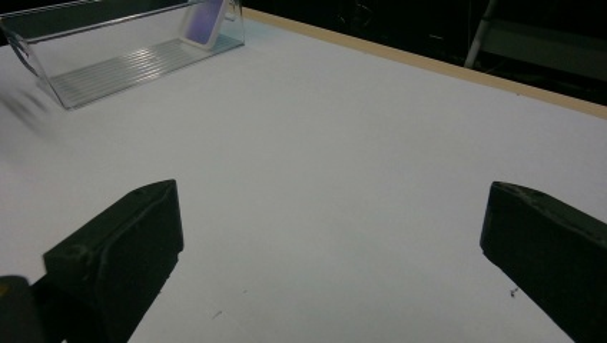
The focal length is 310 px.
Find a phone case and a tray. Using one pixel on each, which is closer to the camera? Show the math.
Phone case: at (204, 17), depth ≈ 42.5 cm
Tray: at (108, 65), depth ≈ 36.1 cm
Comparison: 36.1 < 42.5
Closer to the camera: tray
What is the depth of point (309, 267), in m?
0.194
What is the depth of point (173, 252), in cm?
8.1
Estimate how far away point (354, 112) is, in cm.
32.7
